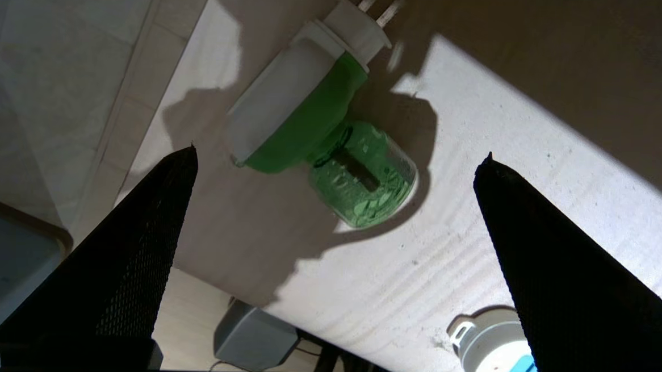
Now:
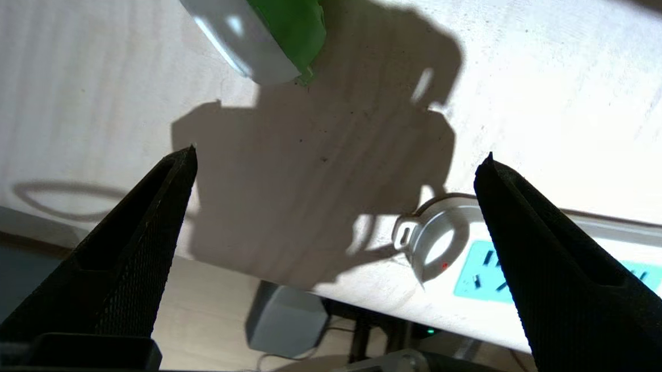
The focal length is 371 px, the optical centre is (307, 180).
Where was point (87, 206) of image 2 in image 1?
[201, 258]
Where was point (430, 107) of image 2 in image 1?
hidden
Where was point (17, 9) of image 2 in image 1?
[206, 103]
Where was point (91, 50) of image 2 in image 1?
hidden
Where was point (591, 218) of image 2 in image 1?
hidden
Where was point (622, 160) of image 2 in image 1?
hidden
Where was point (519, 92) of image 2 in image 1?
hidden
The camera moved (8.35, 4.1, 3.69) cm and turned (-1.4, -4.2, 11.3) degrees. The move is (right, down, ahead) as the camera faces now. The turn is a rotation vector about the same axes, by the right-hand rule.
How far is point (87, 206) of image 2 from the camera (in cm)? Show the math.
Same point in image 1: (201, 258)
Lens distortion: small
With the camera's turn undone = (201, 258) rotated by (1.4, 4.2, -11.3) degrees = (246, 264)
Disparity in x = 246 - 87 = 159 px
Pixels from centre = 246 - 307 = -61 px
Depth = (focal length * move right - pixels from centre * move ahead) / disparity = (371 * 8.35 - (-61) * 3.69) / 159 = (3097.85 - (-225.09)) / 159 = 3322.94 / 159 = 20.9 cm
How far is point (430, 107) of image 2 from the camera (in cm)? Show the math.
Same point in image 1: hidden, so can't triangulate
Depth by eye: about 17.7 cm
